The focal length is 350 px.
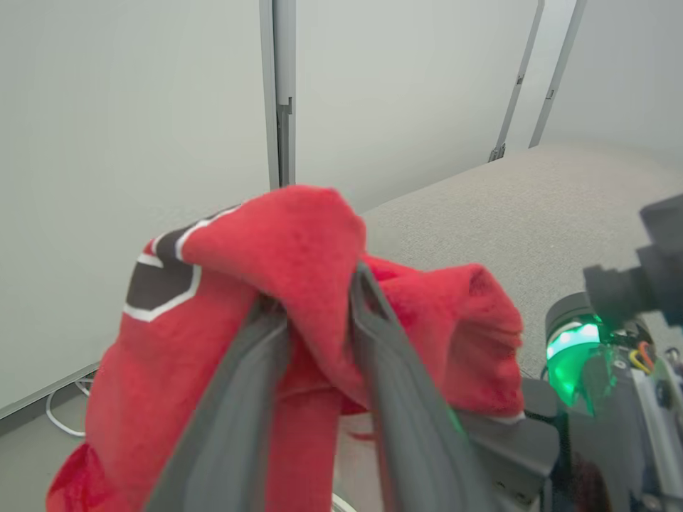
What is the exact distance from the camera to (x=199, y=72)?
0.55 metres

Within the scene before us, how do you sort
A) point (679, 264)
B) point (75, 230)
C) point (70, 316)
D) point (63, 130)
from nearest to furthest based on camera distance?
1. point (679, 264)
2. point (63, 130)
3. point (75, 230)
4. point (70, 316)

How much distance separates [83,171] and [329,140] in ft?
1.66

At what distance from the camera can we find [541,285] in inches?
17.80

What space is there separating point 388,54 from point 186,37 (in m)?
0.49

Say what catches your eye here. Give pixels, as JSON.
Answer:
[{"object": "jersey", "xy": [304, 235]}]

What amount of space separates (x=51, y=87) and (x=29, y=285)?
0.992ft

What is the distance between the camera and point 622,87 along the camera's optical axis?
107.7 centimetres

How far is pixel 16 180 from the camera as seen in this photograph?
0.45 metres

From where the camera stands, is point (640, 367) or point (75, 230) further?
point (75, 230)

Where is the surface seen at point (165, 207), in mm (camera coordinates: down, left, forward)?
(-89, 319, 617)

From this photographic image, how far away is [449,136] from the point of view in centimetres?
119.8

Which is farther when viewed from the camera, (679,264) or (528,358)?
(528,358)

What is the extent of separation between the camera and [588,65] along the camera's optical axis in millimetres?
1135

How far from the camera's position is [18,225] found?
18.53 inches

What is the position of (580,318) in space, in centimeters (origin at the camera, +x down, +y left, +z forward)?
(2.9, -11.0, 16.0)

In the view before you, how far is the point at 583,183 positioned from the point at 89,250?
3.101 ft

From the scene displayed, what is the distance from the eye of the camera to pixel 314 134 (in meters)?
0.79
